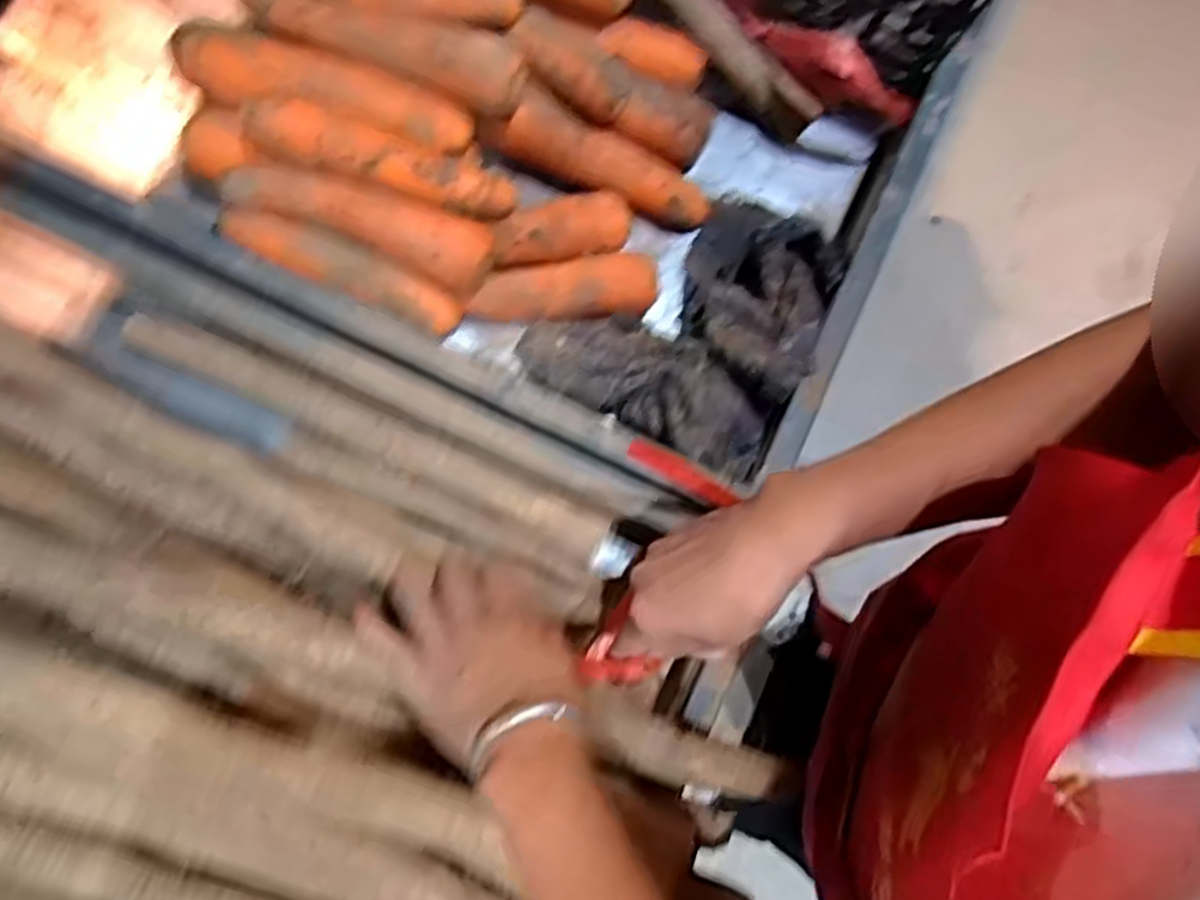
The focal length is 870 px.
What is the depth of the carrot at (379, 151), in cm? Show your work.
Endpoints: (242, 113), (515, 205)
Actual size ≈ 18.6 cm
Apparent size = √((515 − 242)² + (205 − 113)²) = 288 px
Distance from the camera = focal length × actual size ÷ apparent size = 870 × 18.6 ÷ 288 = 56.2 cm
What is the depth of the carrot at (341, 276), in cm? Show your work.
Endpoints: (222, 214), (460, 321)
Actual size ≈ 17.1 cm
Apparent size = √((460 − 222)² + (321 − 214)²) = 261 px
Distance from the camera = focal length × actual size ÷ apparent size = 870 × 17.1 ÷ 261 = 57.0 cm
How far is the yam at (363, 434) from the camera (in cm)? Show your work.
Endpoints: (127, 320), (600, 541)
Actual size ≈ 34.3 cm
Apparent size = √((600 − 127)² + (541 − 320)²) = 522 px
Distance from the camera = focal length × actual size ÷ apparent size = 870 × 34.3 ÷ 522 = 57.2 cm
